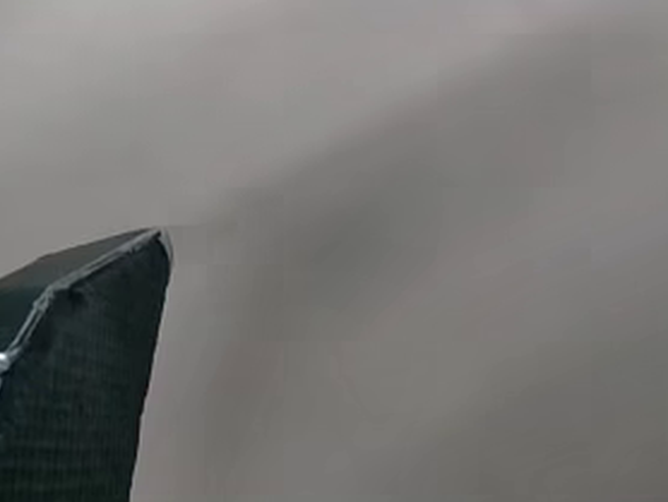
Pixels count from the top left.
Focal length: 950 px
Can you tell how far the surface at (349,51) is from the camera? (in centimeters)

14.9cm.

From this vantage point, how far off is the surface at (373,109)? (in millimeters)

138mm.

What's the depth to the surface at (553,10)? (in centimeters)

14.4cm.

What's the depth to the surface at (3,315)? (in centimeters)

7.5cm.

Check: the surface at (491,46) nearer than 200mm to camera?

Yes.

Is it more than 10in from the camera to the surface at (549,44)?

No.

